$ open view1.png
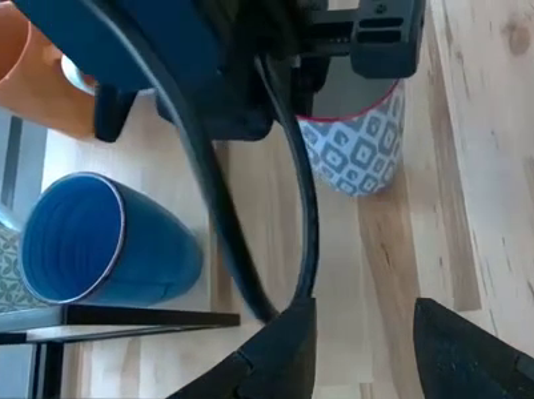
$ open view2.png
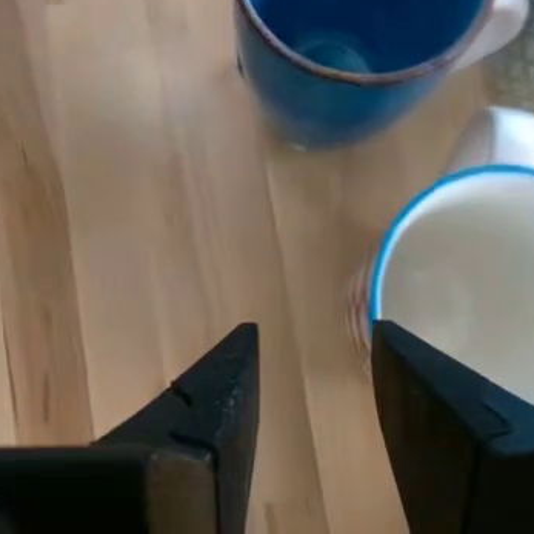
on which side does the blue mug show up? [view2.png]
Right.
